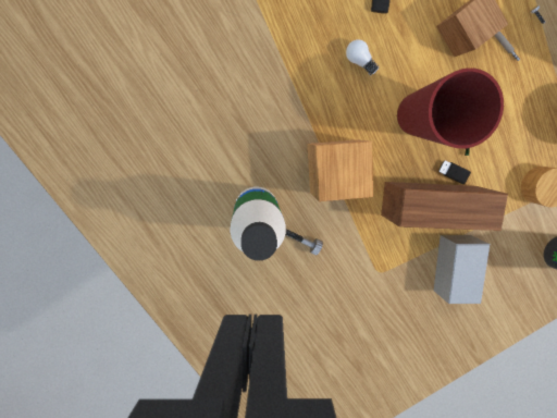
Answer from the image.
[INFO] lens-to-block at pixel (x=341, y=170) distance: 372 millimetres
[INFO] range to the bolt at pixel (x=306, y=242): 432 millimetres
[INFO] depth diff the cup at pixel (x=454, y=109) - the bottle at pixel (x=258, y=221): 80 millimetres
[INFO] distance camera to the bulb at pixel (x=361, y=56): 385 millimetres
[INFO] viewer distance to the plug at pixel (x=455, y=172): 432 millimetres
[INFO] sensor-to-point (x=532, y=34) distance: 414 millimetres
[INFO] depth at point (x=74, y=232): 1231 millimetres
